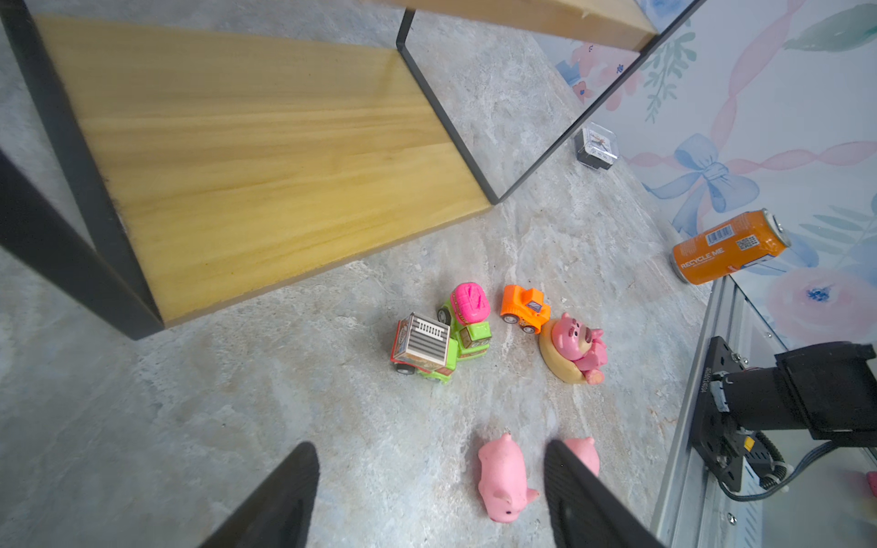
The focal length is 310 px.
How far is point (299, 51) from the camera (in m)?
0.272
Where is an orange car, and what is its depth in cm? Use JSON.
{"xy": [525, 309], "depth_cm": 26.7}
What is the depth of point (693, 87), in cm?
51.1
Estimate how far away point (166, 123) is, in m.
0.195
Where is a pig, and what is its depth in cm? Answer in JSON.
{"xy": [507, 495], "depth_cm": 19.4}
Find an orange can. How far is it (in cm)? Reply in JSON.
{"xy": [747, 240], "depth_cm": 40.6}
